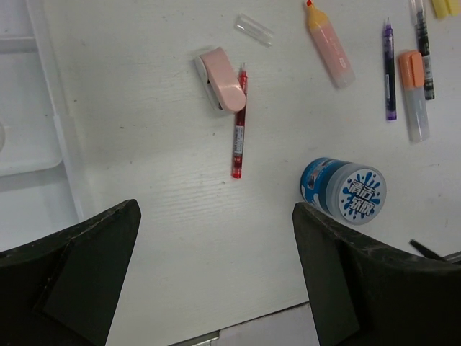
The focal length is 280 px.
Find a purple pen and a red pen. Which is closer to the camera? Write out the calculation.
Purple pen: pixel (390, 65), depth: about 34.7 cm
Red pen: pixel (238, 160), depth: about 31.2 cm
Depths: 31.2 < 34.7
Closer to the camera: red pen
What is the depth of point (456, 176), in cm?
42.5
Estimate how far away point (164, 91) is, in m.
0.285
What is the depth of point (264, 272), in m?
0.361
